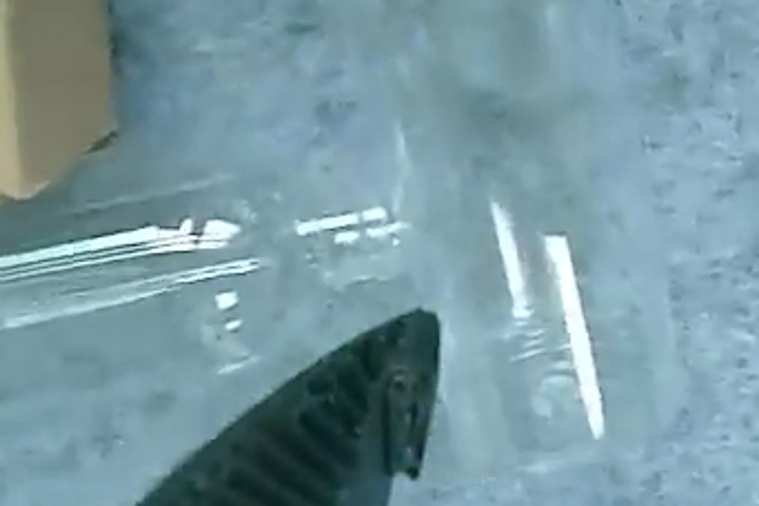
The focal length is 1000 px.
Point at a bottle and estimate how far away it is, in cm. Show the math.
Pixel: (482, 16)
Opposite edges: (397, 130), (621, 85)
Apparent span = sqrt((621 - 397)^2 + (130 - 85)^2) = 228 px
Physical span: about 4.2 cm
Distance = focal length * physical span / apparent span = 1000 * 4.2 / 228 = 18.4 cm
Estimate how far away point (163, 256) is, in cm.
19.2
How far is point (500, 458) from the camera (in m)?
0.20
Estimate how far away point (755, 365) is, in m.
0.20
